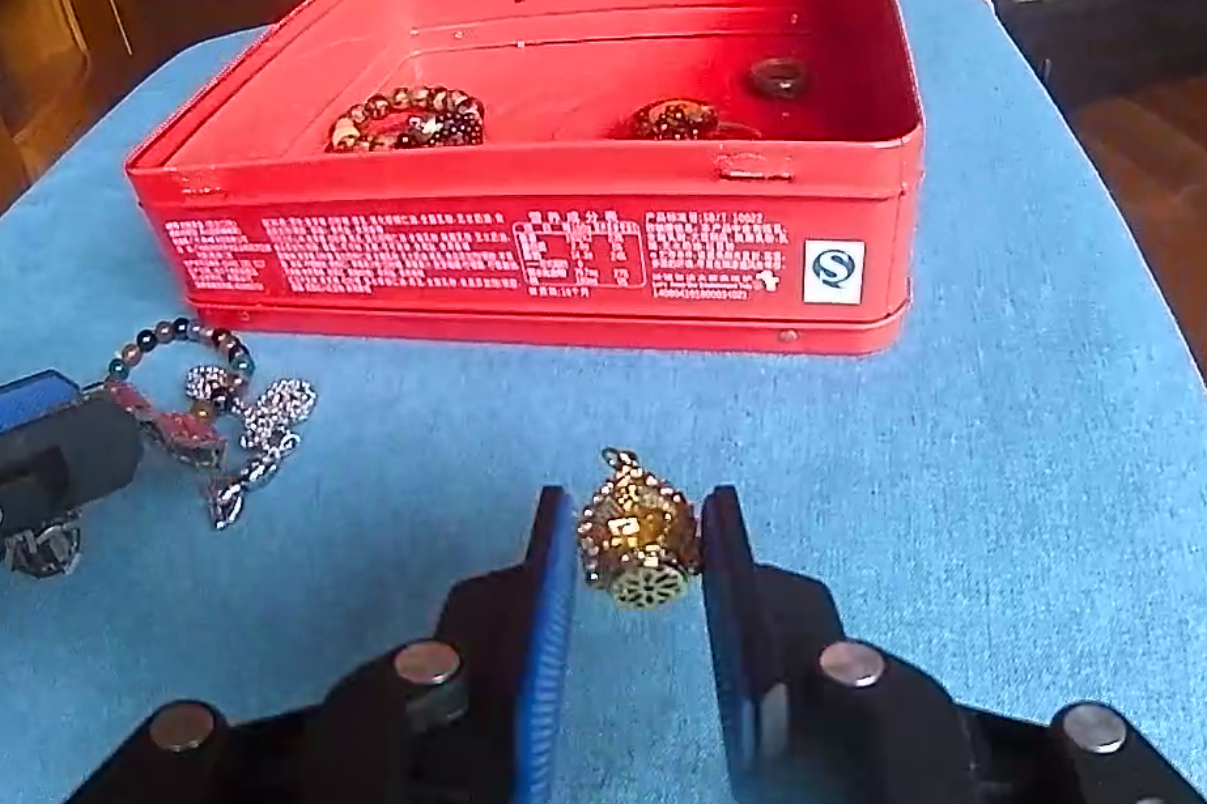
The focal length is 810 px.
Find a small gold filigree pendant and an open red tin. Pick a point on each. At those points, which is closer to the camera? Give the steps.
Small gold filigree pendant: pixel (637, 535), depth ≈ 12.3 cm
Open red tin: pixel (532, 260), depth ≈ 21.9 cm
Depths: 12.3 < 21.9
Answer: small gold filigree pendant
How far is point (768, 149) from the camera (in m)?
0.183
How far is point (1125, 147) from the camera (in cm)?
121.4
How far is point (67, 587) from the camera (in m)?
0.185
